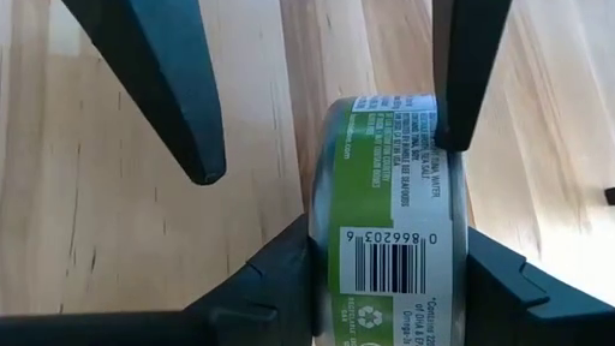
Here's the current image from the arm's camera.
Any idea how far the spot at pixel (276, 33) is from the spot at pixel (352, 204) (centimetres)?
The actual distance between the spot at pixel (276, 33) and the spot at pixel (352, 204) is close to 11 centimetres.
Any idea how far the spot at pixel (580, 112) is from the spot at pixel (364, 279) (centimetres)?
The actual distance between the spot at pixel (580, 112) and the spot at pixel (364, 279) is close to 22 centimetres.
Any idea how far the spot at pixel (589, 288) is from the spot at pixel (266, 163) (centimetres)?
The actual distance between the spot at pixel (589, 288) and the spot at pixel (266, 163) is close to 18 centimetres.
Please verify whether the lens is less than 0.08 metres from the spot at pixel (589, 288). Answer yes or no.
No.
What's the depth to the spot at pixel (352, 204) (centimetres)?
From where the picture was taken, the spot at pixel (352, 204) is about 8 centimetres away.
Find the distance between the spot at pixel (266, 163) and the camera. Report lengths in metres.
The estimated depth of the spot at pixel (266, 163) from the camera is 0.16 metres.
